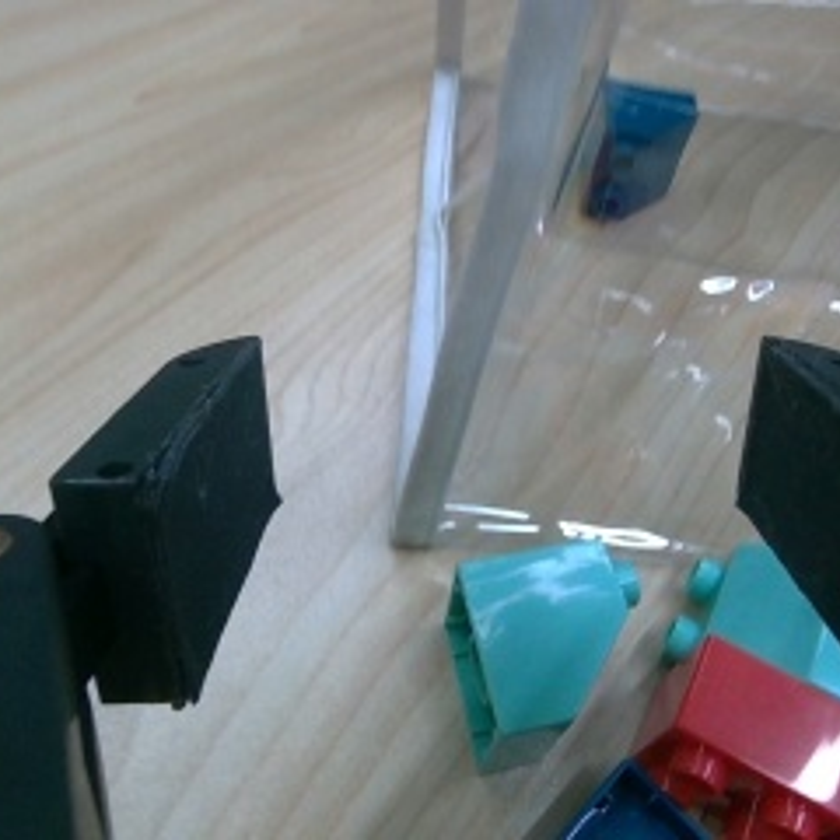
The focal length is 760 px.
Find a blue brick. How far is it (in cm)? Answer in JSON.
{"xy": [635, 148], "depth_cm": 22.9}
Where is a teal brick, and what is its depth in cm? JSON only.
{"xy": [537, 645], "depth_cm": 13.1}
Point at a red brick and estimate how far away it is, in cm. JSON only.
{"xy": [757, 736], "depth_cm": 12.6}
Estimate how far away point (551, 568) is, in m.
0.14
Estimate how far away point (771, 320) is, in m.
0.23
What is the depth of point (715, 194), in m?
0.26
